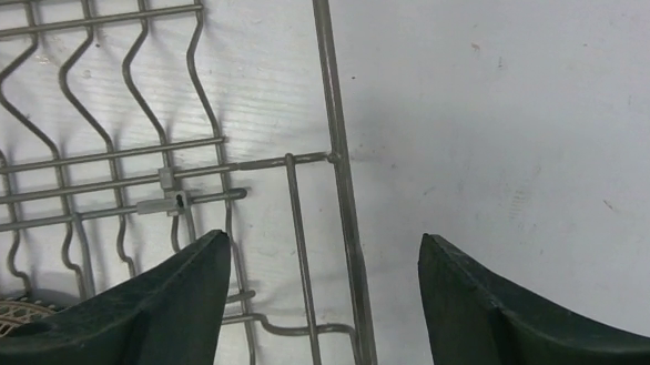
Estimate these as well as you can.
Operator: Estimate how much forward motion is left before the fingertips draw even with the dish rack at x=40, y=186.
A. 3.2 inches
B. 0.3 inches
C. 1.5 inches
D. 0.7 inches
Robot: A. 3.2 inches
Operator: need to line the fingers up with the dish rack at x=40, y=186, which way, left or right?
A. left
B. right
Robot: A. left
